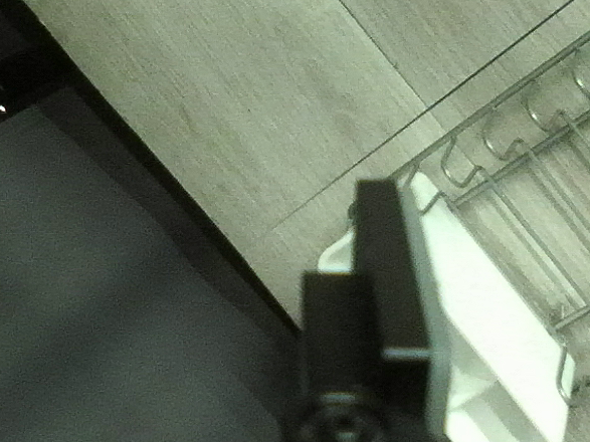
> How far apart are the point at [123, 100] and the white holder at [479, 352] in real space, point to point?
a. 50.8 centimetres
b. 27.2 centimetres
b.
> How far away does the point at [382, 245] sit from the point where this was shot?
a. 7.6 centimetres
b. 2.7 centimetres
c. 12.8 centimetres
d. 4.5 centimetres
c.
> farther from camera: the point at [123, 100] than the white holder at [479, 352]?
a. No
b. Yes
b.
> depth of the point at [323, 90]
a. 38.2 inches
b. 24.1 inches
b.
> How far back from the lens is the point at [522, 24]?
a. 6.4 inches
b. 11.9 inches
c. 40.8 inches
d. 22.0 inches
d.
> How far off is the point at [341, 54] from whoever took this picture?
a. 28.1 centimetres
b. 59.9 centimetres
b.
